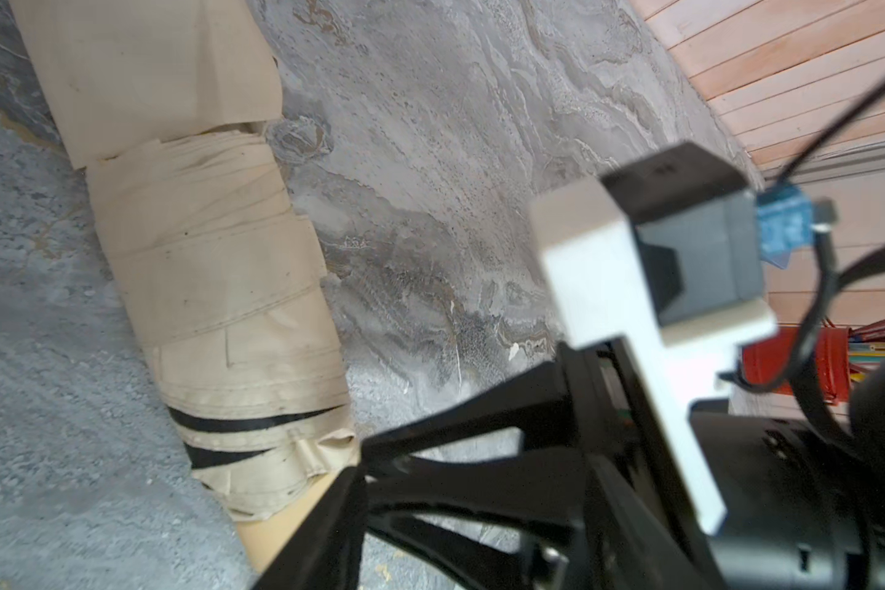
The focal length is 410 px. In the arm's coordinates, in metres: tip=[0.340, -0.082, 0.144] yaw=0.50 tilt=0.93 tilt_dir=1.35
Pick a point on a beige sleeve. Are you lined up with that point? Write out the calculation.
Beige sleeve: at (152, 57)
Where the gripper would land if lowered vertically: (320, 415)
Gap right in the picture: about -0.065 m
Gap up in the picture: about 0.115 m
Picture right, in the arm's axes = (cos(yaw), sin(yaw)) = (cos(0.50), sin(0.50)) = (0.878, 0.479)
Picture up, in the arm's axes = (-sin(yaw), cos(yaw)) = (-0.479, 0.878)
Move = gap right * picture right + gap up * picture up = -0.065 * (0.878, 0.479) + 0.115 * (-0.479, 0.878) = (-0.112, 0.070) m
Target = tip + move = (0.340, -0.082) + (-0.112, 0.070) = (0.228, -0.012) m
Length of the move = sqrt((-0.112)^2 + 0.070^2) = 0.132 m
Lined up (within 0.02 m)? 0.132 >= 0.02, so no
